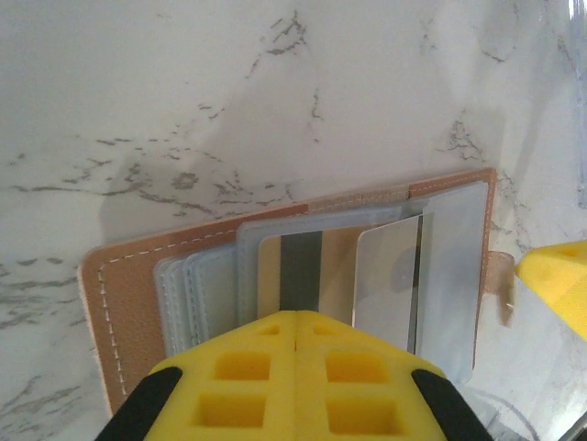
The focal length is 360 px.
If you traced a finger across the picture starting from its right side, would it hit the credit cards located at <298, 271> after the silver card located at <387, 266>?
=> yes
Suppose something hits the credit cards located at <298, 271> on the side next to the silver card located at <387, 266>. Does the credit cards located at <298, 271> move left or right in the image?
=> left
